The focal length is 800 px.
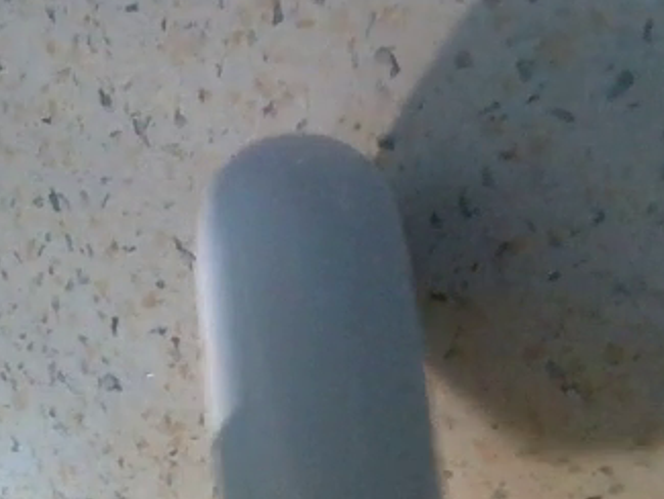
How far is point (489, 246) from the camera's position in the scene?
0.100 metres

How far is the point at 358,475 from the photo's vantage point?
0.076 m

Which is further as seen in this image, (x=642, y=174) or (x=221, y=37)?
(x=221, y=37)

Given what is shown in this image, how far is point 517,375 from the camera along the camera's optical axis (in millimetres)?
99

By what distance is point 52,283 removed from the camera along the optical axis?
164 mm

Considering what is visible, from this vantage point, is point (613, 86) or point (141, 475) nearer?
point (613, 86)

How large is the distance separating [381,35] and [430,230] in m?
0.027

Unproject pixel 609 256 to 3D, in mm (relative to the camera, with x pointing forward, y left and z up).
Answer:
(90, -31, -1)

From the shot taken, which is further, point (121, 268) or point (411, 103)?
point (121, 268)

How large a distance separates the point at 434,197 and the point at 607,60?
27 mm

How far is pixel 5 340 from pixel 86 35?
7.4 centimetres

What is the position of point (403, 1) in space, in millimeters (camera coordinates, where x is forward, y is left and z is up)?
(104, -9, 32)

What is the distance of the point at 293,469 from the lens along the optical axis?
2.99 inches

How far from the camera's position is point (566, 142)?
92mm

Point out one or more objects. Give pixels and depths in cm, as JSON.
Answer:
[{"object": "case", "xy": [309, 387], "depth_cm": 7.7}]

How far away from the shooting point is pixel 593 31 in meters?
0.089

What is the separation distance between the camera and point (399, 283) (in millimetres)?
83

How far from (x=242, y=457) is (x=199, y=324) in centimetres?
5.9
